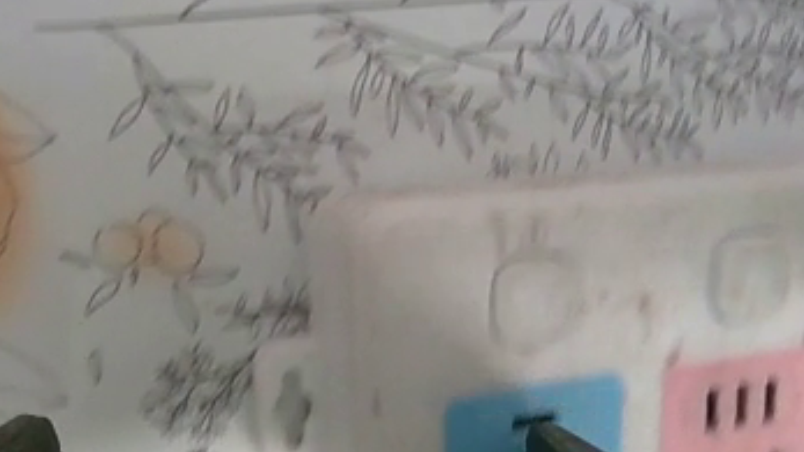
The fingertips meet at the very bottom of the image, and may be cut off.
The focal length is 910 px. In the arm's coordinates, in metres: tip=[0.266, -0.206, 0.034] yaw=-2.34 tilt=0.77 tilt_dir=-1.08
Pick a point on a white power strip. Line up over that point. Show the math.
White power strip: pixel (786, 339)
Where the gripper would land: (253, 405)
Error right in the image ≈ 0.092 m
Error up in the image ≈ 0.014 m
Image right, in the arm's axes = (cos(yaw), sin(yaw)) = (cos(-2.34), sin(-2.34)) = (-0.696, -0.718)
Image up, in the arm's axes = (-sin(yaw), cos(yaw)) = (0.718, -0.696)
Move = error right × image right + error up × image up = 0.092 × (-0.696, -0.718) + 0.014 × (0.718, -0.696) = (-0.054, -0.076) m
Target = tip + move = (0.266, -0.206) + (-0.054, -0.076) = (0.212, -0.282) m
Length of the move = √((-0.054)² + (-0.076)²) = 0.093 m
Lined up to begin with (within 0.02 m)? 0.093 ≥ 0.02, so no
